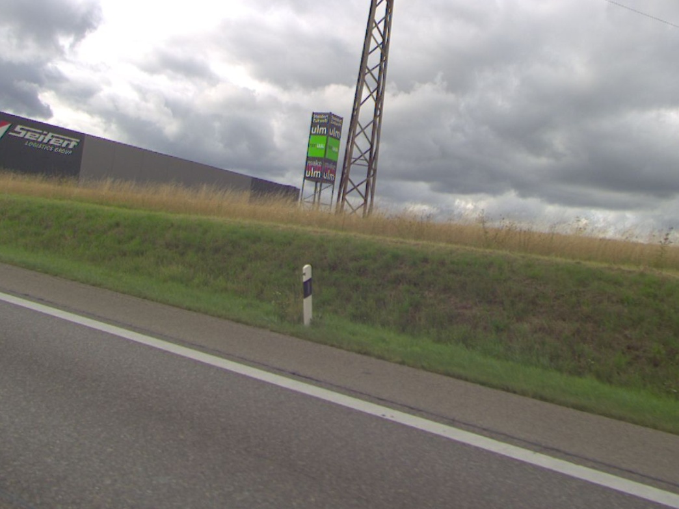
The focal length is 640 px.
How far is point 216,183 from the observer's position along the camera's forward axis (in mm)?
22103

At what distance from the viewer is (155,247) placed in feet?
49.4

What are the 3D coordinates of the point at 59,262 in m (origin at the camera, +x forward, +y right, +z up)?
(13.98, -6.01, -0.15)

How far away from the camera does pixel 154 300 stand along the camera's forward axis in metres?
10.7

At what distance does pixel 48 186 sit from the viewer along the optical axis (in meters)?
23.0

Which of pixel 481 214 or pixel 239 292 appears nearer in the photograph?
pixel 239 292

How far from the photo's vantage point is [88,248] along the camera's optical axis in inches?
609

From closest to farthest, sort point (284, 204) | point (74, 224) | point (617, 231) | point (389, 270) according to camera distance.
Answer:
point (389, 270)
point (617, 231)
point (74, 224)
point (284, 204)

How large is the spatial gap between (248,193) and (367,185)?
14.4 feet

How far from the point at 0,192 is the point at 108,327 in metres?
18.7

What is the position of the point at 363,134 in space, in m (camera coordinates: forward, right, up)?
(20.57, 0.78, 3.74)

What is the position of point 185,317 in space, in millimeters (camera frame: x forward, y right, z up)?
(9305, -2210, -867)

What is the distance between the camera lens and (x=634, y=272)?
10.8 m

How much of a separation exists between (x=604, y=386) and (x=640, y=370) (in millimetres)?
1257

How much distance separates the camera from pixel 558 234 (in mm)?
14693

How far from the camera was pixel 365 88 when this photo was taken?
20.6 metres

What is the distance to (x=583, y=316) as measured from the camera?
32.6ft

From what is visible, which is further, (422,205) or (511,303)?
(422,205)

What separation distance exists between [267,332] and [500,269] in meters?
4.59

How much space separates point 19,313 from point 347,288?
570 centimetres

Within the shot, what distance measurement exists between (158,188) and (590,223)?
569 inches

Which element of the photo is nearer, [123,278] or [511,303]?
[511,303]

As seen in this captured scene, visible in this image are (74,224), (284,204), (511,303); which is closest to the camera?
(511,303)
